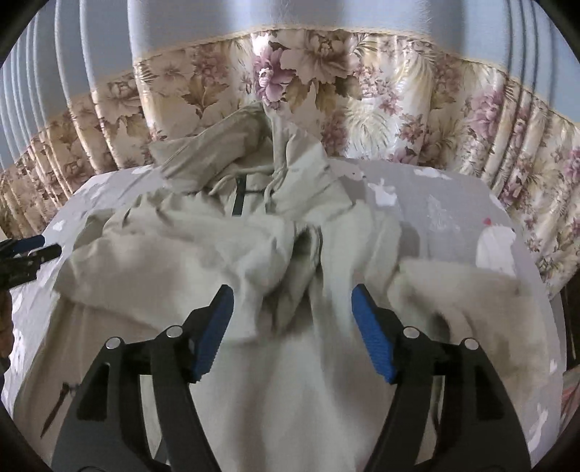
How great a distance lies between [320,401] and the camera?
0.127 metres

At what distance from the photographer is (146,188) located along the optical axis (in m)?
0.351

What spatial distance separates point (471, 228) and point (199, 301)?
33.2cm

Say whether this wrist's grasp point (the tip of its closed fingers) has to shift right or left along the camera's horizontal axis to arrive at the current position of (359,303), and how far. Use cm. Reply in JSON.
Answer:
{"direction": "right", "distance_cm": 3.3}

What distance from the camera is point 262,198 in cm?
26.4

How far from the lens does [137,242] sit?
21.2cm

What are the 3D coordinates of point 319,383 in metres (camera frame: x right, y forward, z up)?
(0.021, 0.136, -0.111)

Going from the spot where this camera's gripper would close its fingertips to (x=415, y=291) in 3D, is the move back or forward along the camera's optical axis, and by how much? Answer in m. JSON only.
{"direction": "forward", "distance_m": 0.026}

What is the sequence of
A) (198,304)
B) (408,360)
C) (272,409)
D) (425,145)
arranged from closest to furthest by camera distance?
(408,360)
(272,409)
(198,304)
(425,145)

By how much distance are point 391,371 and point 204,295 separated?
14.4cm

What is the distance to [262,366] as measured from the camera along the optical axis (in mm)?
147

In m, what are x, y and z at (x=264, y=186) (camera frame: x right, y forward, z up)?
(-0.032, 0.272, 0.056)

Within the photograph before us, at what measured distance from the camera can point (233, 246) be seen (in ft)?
0.606

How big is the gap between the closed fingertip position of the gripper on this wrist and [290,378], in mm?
73

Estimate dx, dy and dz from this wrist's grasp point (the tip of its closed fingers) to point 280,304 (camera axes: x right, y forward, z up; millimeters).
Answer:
(-9, 35, -18)

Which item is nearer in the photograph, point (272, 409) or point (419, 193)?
point (272, 409)

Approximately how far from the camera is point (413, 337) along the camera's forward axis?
0.229 feet

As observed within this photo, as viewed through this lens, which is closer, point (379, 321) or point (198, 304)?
point (379, 321)

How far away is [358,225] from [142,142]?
60.4 cm

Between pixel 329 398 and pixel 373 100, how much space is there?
470mm

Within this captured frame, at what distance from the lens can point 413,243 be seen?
223mm

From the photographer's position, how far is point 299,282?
16.9 centimetres

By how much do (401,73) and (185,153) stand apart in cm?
37.6

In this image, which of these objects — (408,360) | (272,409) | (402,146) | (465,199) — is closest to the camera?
(408,360)

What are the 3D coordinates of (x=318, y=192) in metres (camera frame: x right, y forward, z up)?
(0.031, 0.249, 0.044)

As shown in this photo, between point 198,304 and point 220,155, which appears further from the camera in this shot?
point 220,155

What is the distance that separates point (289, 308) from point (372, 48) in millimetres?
445
